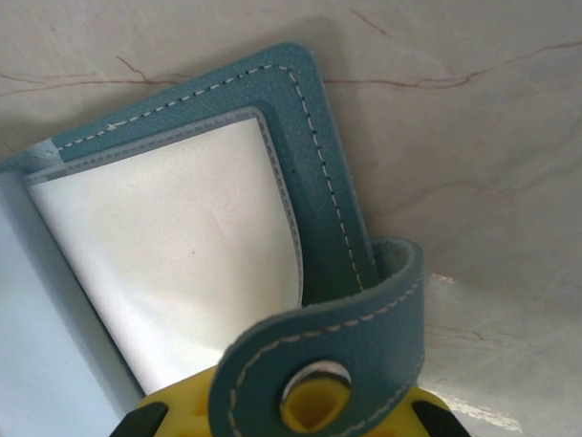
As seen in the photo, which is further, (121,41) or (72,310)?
(72,310)

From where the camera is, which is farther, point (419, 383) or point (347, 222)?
point (419, 383)

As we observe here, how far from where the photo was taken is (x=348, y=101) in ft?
0.225

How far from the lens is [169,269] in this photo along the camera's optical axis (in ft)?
0.291

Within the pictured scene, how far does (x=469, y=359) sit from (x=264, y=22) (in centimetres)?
8.4

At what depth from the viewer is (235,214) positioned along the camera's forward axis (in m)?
0.078

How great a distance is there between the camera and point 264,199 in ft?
0.245

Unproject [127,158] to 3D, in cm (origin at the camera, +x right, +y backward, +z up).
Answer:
(-3.5, -7.9, 1.3)

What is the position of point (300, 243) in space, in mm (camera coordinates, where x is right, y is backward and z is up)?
(2, -77, -5)

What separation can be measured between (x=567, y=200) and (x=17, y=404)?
15.0 cm

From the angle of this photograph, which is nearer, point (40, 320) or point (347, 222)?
point (347, 222)

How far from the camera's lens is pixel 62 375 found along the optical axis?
0.330 feet

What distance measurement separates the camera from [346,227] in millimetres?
73

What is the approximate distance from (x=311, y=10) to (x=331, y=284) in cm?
5.1

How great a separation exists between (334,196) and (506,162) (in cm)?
3.1

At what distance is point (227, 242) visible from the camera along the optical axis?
8.2 centimetres

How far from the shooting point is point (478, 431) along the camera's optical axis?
9.6cm

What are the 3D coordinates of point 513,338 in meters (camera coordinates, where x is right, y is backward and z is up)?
(0.049, -0.082, -0.026)

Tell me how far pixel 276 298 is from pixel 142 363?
49 millimetres

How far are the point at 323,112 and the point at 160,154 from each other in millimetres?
34

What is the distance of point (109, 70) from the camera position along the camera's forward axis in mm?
76
